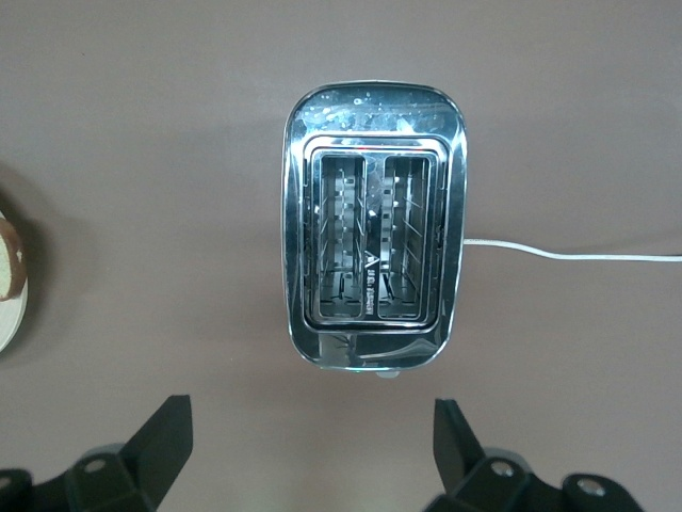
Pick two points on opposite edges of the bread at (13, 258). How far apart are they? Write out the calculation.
Real span ≈ 8.5 cm
Edges: (13, 227), (13, 297)
Span in pixels = 297 − 227 = 70 px
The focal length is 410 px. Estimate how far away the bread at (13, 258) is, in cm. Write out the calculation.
Depth = focal length × real span / span in pixels = 410 × 8.5 / 70 = 49.8 cm
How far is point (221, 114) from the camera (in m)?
0.497
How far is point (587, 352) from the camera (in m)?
0.565
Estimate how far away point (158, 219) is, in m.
0.526
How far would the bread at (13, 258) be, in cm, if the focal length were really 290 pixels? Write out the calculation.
Depth = focal length × real span / span in pixels = 290 × 8.5 / 70 = 35.2 cm
